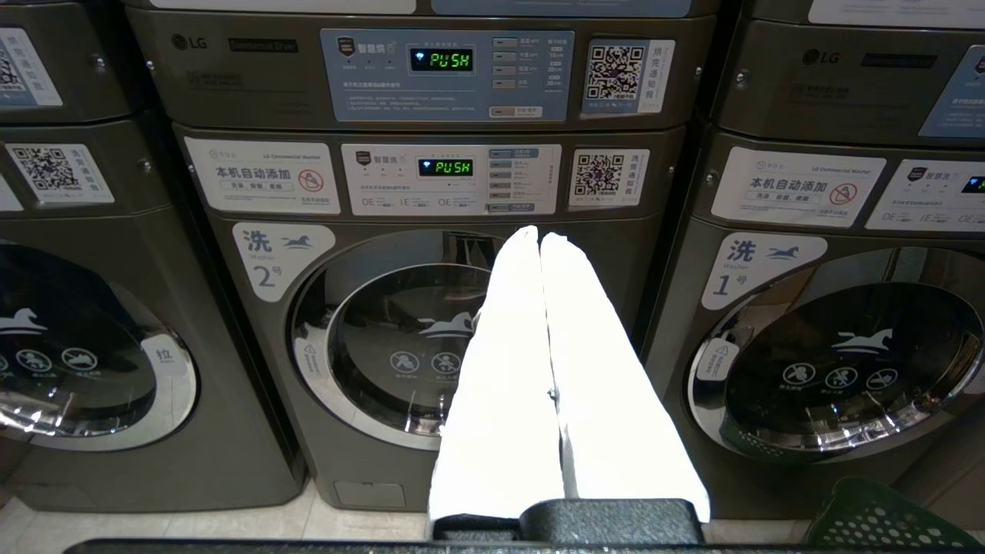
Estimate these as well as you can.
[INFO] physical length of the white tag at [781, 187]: 193 millimetres
